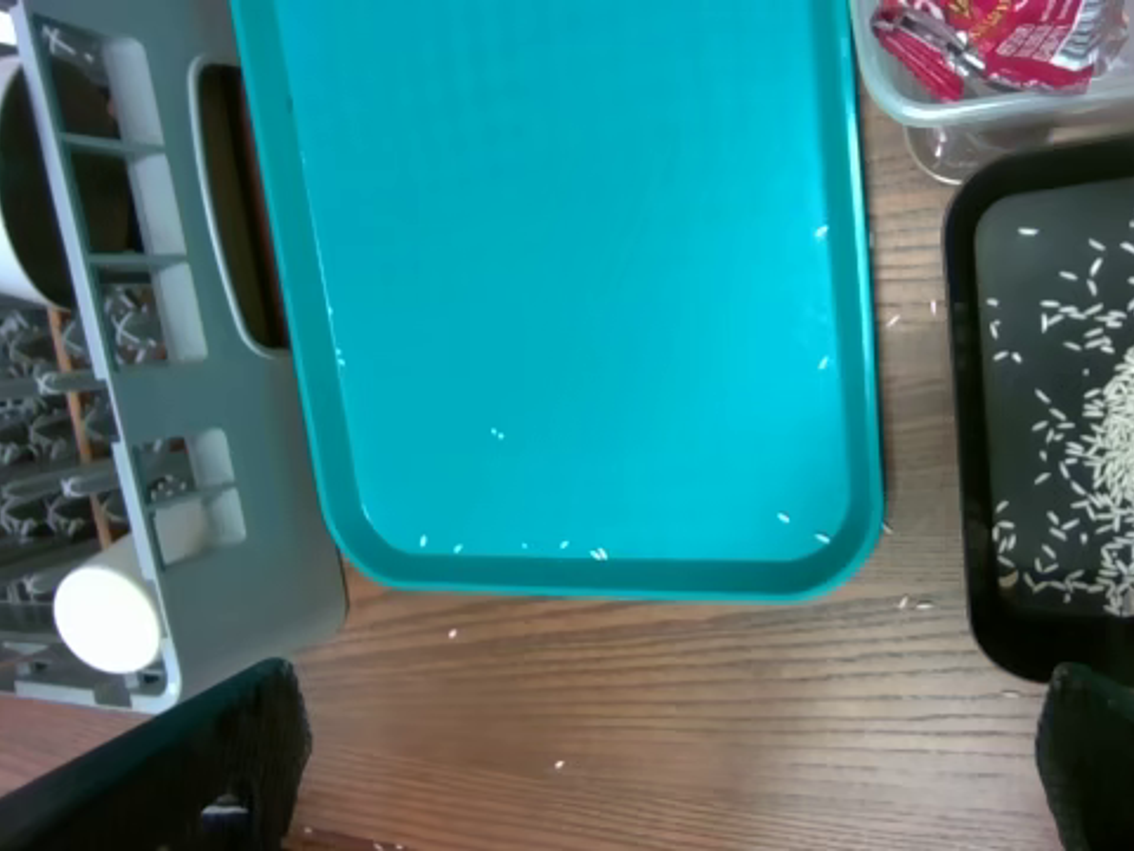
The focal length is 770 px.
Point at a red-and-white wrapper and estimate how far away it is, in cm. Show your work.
Pixel: (1019, 46)
Edges: (889, 50), (1118, 50)
Size in pixels = 1118 - 889 = 229 px
Physical size ≈ 5.3 cm
Depth = focal length × physical size / size in pixels = 770 × 5.3 / 229 = 17.8 cm
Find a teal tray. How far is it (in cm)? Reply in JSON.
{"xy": [563, 169], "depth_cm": 34.8}
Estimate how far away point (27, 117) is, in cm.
32.4
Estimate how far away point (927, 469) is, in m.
0.32
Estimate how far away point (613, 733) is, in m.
0.40
